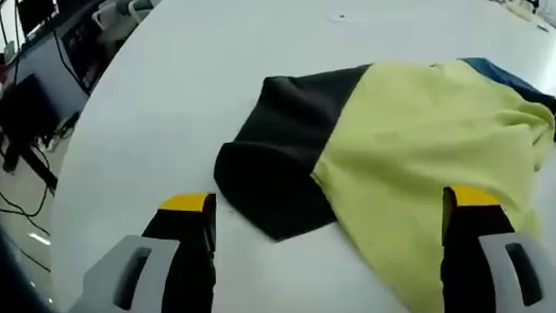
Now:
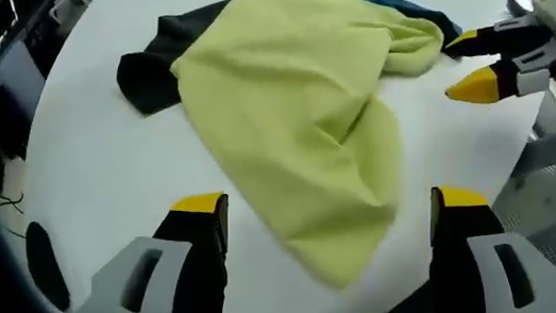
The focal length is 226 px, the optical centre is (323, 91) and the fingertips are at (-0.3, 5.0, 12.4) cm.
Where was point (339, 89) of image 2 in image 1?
[512, 207]
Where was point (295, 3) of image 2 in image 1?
[431, 81]
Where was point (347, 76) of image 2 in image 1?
[516, 190]
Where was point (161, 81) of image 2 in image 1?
[290, 186]
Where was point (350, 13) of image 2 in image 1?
[479, 95]
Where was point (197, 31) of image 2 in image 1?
[331, 112]
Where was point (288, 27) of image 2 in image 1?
[435, 115]
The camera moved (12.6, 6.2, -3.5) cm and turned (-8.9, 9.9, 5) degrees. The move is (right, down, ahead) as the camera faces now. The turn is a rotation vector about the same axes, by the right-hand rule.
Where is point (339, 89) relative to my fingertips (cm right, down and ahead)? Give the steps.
Same point in image 1: (512, 207)
Lens distortion: too large to triangulate
Depth ≈ 19.2 cm
Right of the camera = (x − centre x) × depth / focal length = (339 − 323) × 19.2 / 226 = 1.4 cm
Down from the camera = (y − centre y) × depth / focal length = (89 − 91) × 19.2 / 226 = -0.2 cm
From the fingertips = (right, down, depth) − fingertips = (1.4, -0.2, 19.2) − (-0.3, 5.0, 12.4) = (1.7, -5.2, 6.8) cm
Between the fingers? no
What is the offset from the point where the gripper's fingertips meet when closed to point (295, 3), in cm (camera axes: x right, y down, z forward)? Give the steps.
Same point in image 1: (431, 81)
Lens distortion: too large to triangulate
Depth ≈ 29.8 cm
Right of the camera ≈ -3.9 cm
Down from the camera ≈ -12.3 cm
From the fingertips = (right, down, depth) − fingertips = (-3.9, -12.3, 29.8) − (-0.3, 5.0, 12.4) = (-3.6, -17.3, 17.4) cm
Between the fingers? no
